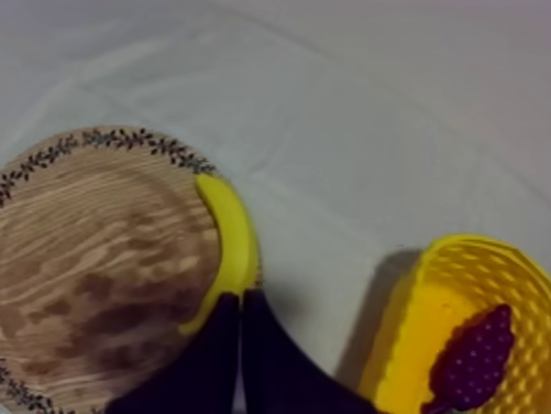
board visible? (yes/no)
Yes

How much distance separates the camera from the surface at (477, 120)?
Roughly 514mm

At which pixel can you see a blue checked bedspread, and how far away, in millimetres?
This photo doesn't show any blue checked bedspread.

Compare the depth of the surface at (434, 144) and the surface at (211, 236). Which is farther?
The surface at (434, 144)

Point to a banana.
(231, 244)

